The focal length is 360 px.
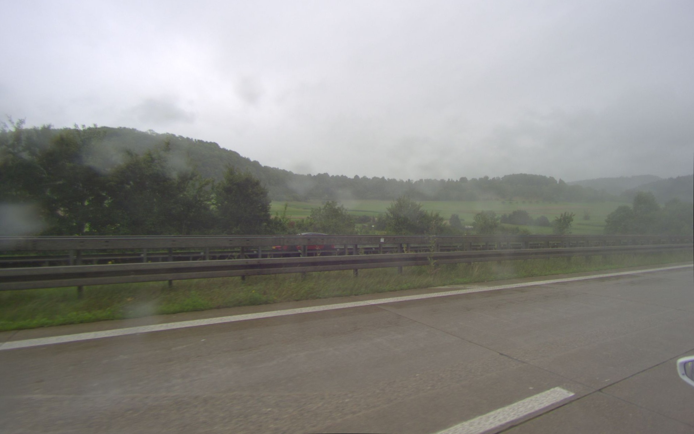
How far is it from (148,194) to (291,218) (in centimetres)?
1268

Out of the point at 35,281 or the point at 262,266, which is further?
the point at 262,266

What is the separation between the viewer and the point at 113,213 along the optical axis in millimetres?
26112

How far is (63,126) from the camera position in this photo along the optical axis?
25499mm

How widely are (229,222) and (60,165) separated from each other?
12173 mm

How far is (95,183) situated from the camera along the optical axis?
2540cm

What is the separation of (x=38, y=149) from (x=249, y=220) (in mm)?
15056

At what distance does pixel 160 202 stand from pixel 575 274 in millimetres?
27882

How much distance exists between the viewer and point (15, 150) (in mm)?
23847

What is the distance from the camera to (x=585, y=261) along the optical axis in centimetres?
1281

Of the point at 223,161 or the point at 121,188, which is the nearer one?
the point at 121,188

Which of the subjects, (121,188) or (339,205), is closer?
(121,188)

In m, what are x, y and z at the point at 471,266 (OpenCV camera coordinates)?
(3.51, 1.29, 10.28)

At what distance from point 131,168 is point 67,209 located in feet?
16.0

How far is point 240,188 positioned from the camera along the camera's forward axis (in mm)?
31744

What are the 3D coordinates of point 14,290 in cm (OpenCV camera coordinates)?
(-531, 108, 563)

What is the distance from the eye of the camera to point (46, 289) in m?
5.84

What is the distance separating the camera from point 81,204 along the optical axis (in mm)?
25092

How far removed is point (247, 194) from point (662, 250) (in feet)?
91.4

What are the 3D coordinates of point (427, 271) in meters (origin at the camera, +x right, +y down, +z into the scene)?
(1.98, 1.27, 9.11)

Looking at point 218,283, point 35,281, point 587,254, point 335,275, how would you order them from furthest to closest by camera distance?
point 587,254 > point 335,275 > point 218,283 > point 35,281

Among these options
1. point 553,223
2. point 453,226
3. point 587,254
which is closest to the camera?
point 587,254

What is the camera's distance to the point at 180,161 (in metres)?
28.6
